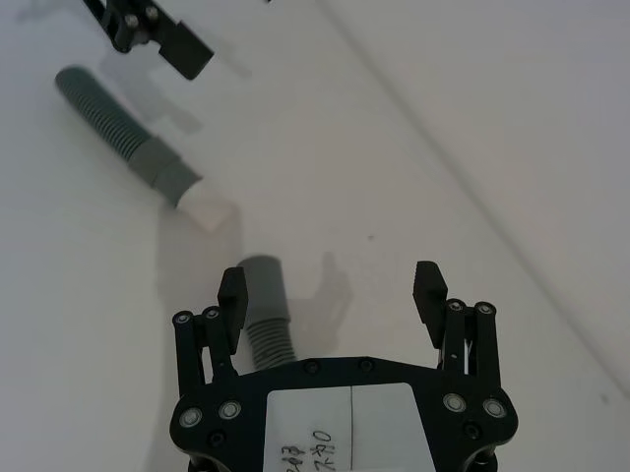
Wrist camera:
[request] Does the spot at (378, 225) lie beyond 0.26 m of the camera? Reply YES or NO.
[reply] YES
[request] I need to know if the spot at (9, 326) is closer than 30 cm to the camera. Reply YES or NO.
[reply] YES
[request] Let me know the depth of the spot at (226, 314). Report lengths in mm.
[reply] 151 mm from the camera.
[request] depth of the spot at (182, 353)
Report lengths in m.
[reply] It's 0.13 m away.
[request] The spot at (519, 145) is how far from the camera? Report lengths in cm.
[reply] 33 cm, roughly.
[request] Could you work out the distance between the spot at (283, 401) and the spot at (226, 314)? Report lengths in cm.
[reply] I get 6 cm.
